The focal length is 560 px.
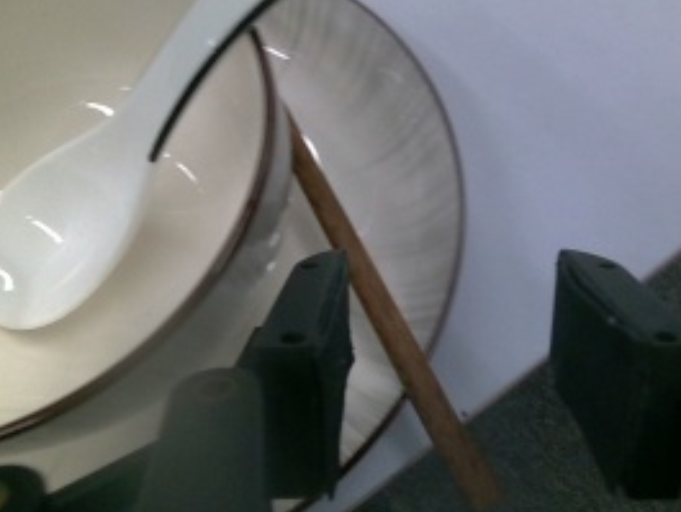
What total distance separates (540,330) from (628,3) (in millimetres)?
120

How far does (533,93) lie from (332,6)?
6.9 cm

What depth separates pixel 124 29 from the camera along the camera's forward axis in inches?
5.60

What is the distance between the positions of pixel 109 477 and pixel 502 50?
0.565 feet

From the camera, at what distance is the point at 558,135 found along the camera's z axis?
6.77 inches

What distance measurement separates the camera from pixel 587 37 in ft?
0.595

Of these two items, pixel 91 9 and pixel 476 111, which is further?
pixel 476 111

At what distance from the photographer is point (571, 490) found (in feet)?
2.384

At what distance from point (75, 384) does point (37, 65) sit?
0.082m

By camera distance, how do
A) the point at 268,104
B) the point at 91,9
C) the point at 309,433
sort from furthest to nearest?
1. the point at 91,9
2. the point at 268,104
3. the point at 309,433

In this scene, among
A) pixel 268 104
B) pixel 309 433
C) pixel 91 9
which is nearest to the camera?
pixel 309 433

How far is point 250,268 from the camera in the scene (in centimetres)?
9.8

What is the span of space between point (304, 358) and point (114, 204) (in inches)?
3.75

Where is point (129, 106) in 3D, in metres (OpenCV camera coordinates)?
(-0.046, -0.033, 0.130)

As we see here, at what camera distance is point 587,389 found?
0.267ft

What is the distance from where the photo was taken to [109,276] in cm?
15.8

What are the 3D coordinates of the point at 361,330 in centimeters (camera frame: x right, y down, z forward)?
(0.6, 2.0, 14.8)

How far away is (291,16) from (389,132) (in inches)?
1.85

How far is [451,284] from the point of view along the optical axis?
148 millimetres

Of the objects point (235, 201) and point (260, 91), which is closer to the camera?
point (260, 91)

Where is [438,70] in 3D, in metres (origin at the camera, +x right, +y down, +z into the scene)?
(0.033, -0.062, 0.186)

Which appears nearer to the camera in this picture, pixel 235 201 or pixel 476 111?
pixel 235 201

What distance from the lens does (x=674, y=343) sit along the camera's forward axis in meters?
0.065
